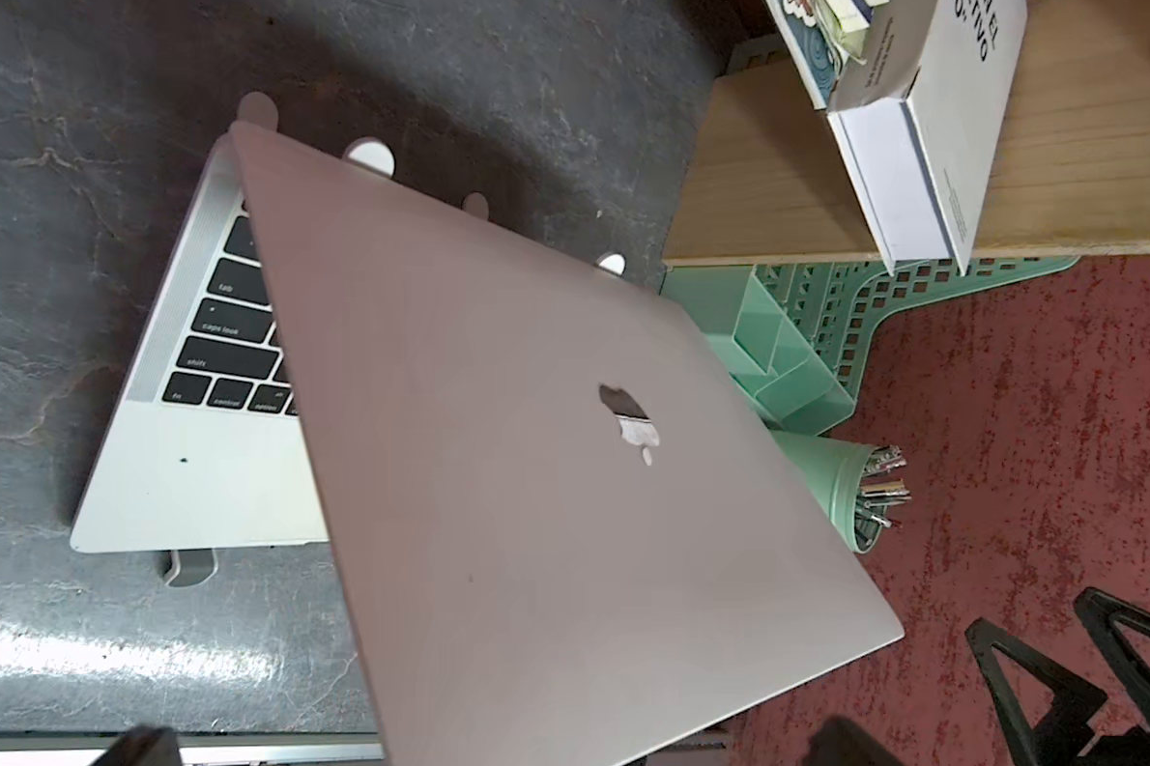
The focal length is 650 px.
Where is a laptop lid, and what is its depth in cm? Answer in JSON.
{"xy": [603, 575], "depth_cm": 19.3}
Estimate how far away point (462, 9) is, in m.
0.455
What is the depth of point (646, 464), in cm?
25.3
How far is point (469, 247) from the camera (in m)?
0.274
